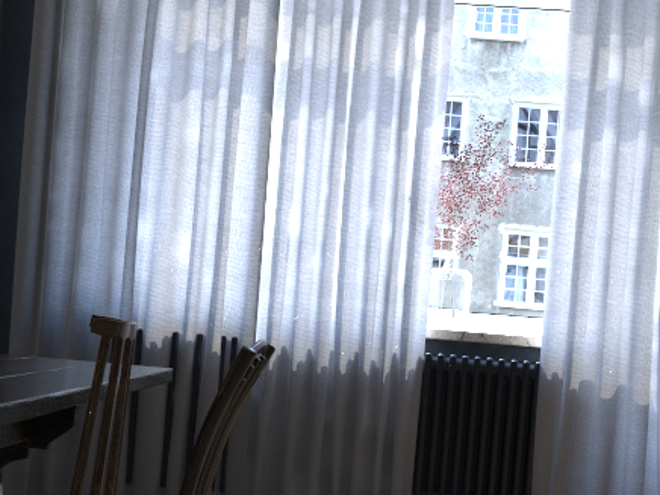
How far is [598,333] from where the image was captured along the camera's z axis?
4.99m

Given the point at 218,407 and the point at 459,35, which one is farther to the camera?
the point at 459,35

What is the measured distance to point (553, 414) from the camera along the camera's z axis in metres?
4.99

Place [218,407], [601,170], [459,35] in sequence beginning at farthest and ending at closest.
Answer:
1. [459,35]
2. [601,170]
3. [218,407]

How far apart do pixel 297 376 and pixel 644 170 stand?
150cm

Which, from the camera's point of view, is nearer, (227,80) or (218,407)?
(218,407)

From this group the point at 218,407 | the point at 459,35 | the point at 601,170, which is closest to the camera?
the point at 218,407

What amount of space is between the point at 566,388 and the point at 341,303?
0.90m

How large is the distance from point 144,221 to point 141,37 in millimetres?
710

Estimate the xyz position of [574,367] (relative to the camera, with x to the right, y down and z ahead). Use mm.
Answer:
(906, 443, 4949)

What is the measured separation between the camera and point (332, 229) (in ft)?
16.6

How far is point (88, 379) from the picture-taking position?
2.42 metres

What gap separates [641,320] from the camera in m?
4.94

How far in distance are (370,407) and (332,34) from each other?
142 centimetres

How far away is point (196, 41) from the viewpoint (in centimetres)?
520

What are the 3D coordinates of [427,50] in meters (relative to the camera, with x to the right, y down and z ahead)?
(0.36, -0.73, 5.06)

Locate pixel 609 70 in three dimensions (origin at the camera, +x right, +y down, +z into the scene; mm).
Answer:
(1041, -658, 5043)

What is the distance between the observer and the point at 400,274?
200 inches

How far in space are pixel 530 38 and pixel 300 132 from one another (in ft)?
3.48

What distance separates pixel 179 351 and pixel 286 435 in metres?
0.53

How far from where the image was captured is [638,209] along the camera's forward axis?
5.01 m

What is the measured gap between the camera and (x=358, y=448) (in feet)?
16.4
